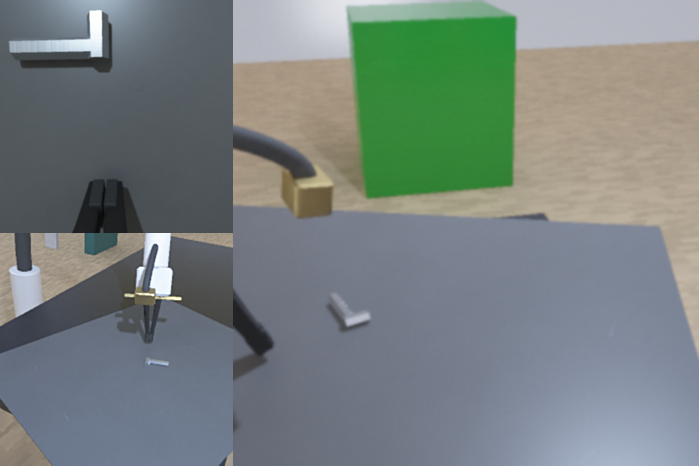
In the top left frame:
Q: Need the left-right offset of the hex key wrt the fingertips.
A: left: 1.6 cm
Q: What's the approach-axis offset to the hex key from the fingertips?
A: 2.6 cm
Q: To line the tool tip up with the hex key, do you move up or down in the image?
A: up
